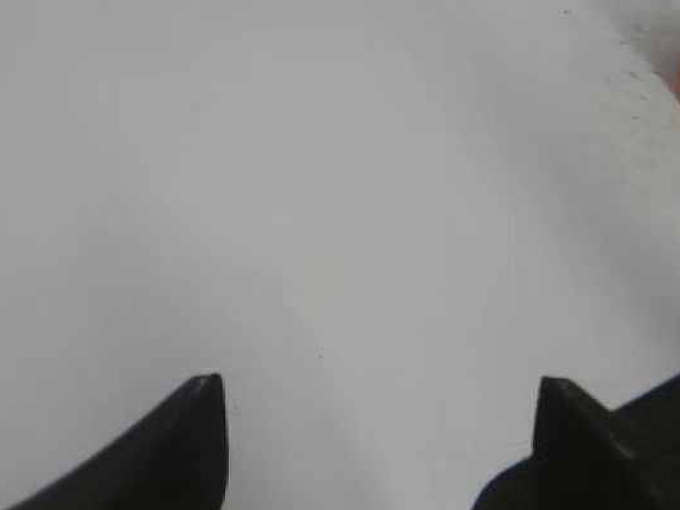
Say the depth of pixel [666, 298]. 15.9 in.
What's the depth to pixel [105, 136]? 20.1 in.
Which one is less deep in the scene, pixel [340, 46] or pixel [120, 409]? Pixel [120, 409].
